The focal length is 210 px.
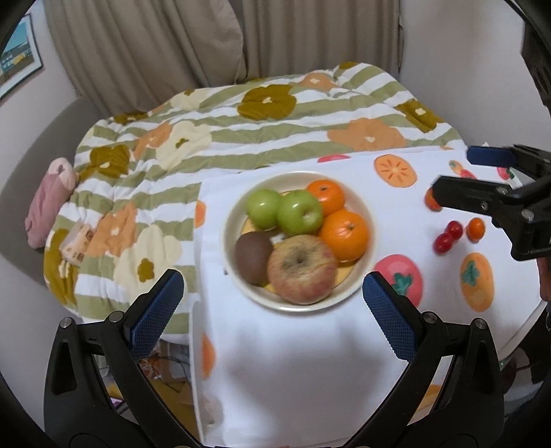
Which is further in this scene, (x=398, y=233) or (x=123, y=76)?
(x=123, y=76)

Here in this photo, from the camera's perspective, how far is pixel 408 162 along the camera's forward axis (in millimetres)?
340

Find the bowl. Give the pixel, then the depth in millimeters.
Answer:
(365, 212), 258 millimeters

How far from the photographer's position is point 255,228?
10.61 inches

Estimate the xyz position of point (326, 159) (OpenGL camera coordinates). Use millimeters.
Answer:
(99, 97, -383)

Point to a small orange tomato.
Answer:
(476, 228)

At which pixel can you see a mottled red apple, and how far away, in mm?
(301, 269), 186 mm

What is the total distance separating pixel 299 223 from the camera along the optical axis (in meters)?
0.220

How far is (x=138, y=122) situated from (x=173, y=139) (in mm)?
431

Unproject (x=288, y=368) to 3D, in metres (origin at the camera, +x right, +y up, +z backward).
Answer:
(0.016, -0.174, -0.187)

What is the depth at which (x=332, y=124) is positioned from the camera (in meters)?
0.713

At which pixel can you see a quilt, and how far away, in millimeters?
[214,145], 717 millimeters

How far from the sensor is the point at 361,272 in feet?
0.701

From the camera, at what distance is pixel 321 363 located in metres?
0.186

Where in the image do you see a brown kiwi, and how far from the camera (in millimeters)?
(253, 257), 232 millimeters

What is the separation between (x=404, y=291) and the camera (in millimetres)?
216

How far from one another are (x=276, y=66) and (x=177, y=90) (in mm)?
608

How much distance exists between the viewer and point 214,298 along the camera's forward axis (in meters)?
0.242

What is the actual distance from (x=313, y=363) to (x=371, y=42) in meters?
1.562

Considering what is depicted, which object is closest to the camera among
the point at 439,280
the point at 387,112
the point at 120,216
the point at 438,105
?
the point at 439,280

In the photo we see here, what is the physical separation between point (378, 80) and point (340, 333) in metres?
1.105

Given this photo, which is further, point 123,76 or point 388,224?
point 123,76

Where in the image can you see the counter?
[293, 362]
